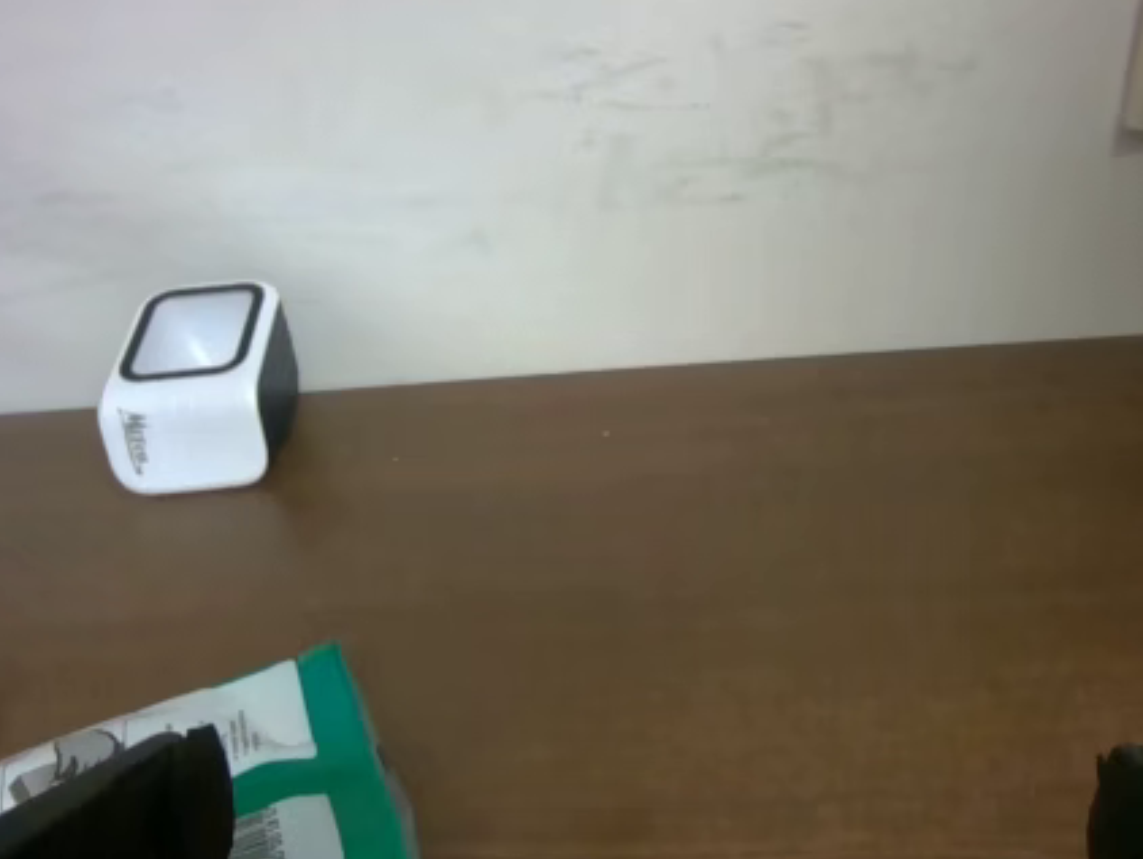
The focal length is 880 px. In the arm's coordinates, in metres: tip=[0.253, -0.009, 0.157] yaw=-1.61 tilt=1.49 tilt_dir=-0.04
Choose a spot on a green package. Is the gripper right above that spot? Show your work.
Green package: pixel (323, 854)
Going straight down, the gripper lands: below the picture
Offset right in the picture ≈ -0.111 m
Offset up in the picture ≈ 0.113 m
Picture right, in the arm's axes = (cos(yaw), sin(yaw)) = (cos(-1.61), sin(-1.61)) = (-0.039, -0.999)
Picture up, in the arm's axes = (-sin(yaw), cos(yaw)) = (0.999, -0.039)
Move = offset right × picture right + offset up × picture up = -0.111 × (-0.039, -0.999) + 0.113 × (0.999, -0.039) = (0.117, 0.106) m
Goal = tip + move = (0.253, -0.009) + (0.117, 0.106) = (0.370, 0.097) m
Distance to move = √(0.117² + 0.106²) = 0.158 m
Lined up (within 0.02 m)? 0.158 ≥ 0.02, so no
